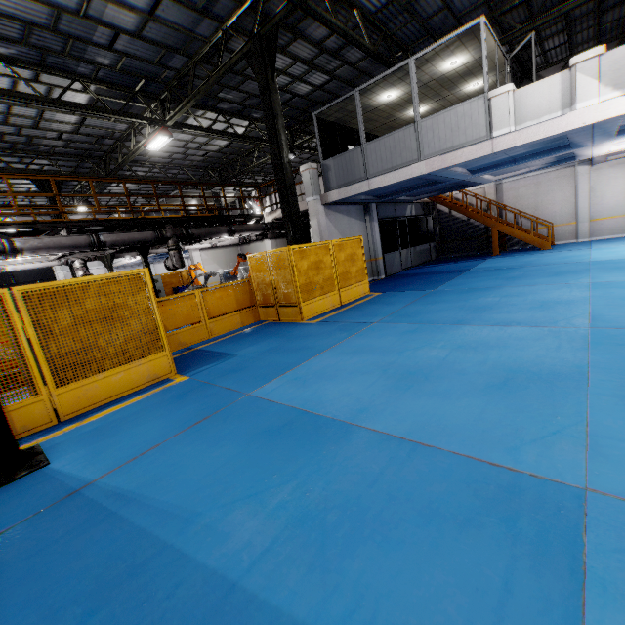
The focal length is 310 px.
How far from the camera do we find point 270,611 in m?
1.84

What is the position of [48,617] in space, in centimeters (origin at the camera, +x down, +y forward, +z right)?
(198, 203, -172)

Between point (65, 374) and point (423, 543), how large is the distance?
5.93 metres

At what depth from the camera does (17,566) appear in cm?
246

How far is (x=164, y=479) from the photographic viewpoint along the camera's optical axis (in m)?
3.22

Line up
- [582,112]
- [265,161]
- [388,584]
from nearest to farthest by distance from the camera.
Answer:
1. [388,584]
2. [582,112]
3. [265,161]

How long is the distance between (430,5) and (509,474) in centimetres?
1405

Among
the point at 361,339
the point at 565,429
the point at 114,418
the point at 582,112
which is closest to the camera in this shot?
the point at 565,429

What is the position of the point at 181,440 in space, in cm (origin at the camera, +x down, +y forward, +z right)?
(160, 390, -164)

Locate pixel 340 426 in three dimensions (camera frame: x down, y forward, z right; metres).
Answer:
(1.31, 3.60, 0.32)

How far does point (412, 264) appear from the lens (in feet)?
62.3

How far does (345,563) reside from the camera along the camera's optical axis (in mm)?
2037

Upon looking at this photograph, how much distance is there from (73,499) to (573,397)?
5308mm

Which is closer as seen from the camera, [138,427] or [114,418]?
[138,427]

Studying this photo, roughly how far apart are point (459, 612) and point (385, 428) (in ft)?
5.82

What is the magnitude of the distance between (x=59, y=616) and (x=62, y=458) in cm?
250

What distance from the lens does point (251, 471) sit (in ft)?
10.2

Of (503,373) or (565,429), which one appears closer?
(565,429)

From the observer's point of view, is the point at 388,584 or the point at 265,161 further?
the point at 265,161

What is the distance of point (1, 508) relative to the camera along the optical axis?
3.21 m

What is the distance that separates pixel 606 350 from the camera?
4289 mm

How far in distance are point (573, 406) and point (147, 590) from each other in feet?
13.3

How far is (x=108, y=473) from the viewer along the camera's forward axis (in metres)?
3.49
